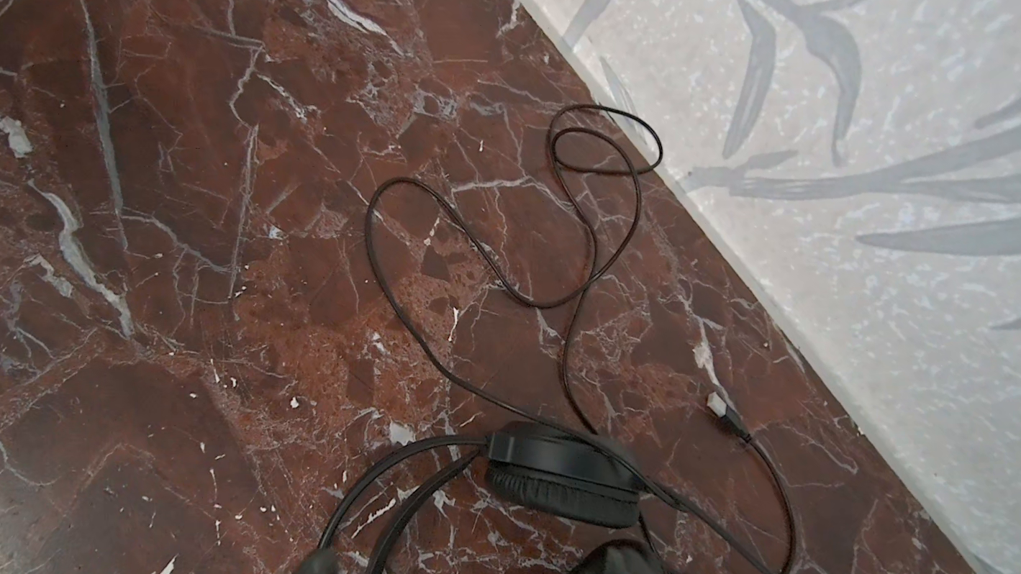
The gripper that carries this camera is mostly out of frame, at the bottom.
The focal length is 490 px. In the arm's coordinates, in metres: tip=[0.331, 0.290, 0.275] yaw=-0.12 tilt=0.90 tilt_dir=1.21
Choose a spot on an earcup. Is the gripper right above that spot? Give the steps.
Earcup: pixel (534, 489)
Going straight down, the gripper lands at: (351, 529)
Gap right in the image: about 0.099 m
Gap up in the image: about 0.020 m
Image right, in the arm's axes = (cos(yaw), sin(yaw)) = (cos(-0.12), sin(-0.12)) = (0.993, -0.120)
Image up, in the arm's axes = (-sin(yaw), cos(yaw)) = (0.120, 0.993)
Move = gap right * image right + gap up * image up = 0.099 * (0.993, -0.120) + 0.020 * (0.120, 0.993) = (0.101, 0.008) m
New position = tip + move = (0.331, 0.290) + (0.101, 0.008) = (0.432, 0.298) m
Length of the move = sqrt(0.101^2 + 0.008^2) = 0.101 m
Lined up (within 0.02 m)? 0.101 >= 0.02, so no
